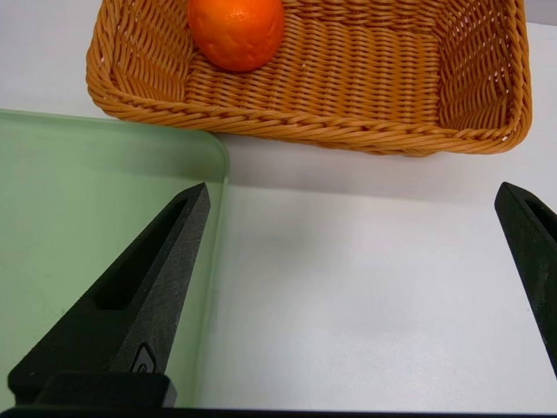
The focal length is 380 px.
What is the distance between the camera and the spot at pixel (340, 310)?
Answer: 29 centimetres
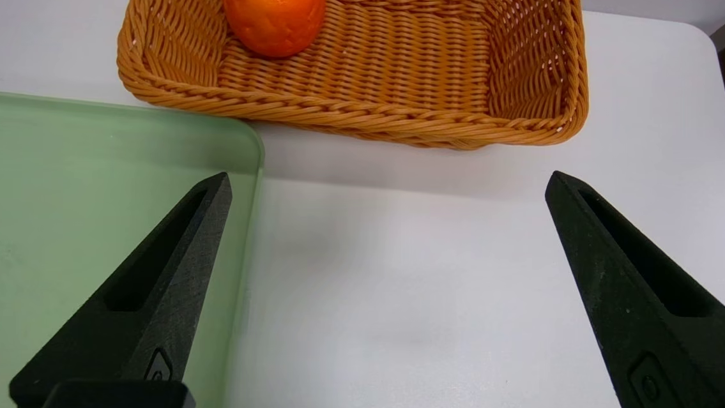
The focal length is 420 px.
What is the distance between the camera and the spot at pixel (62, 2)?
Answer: 35 centimetres
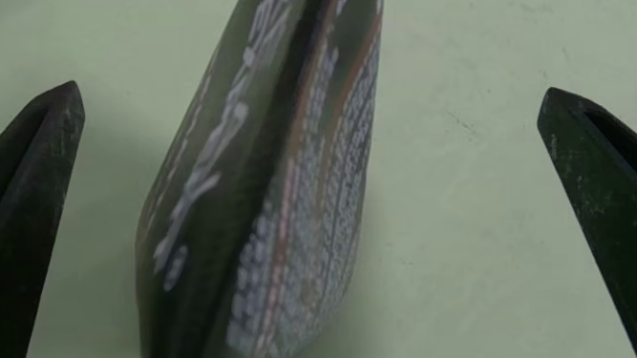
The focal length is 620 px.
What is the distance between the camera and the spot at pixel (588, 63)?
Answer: 21 centimetres
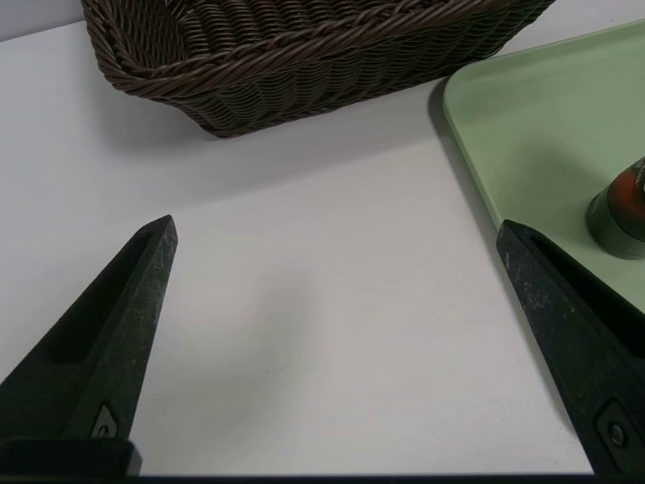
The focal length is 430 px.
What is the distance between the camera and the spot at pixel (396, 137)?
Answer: 31 centimetres
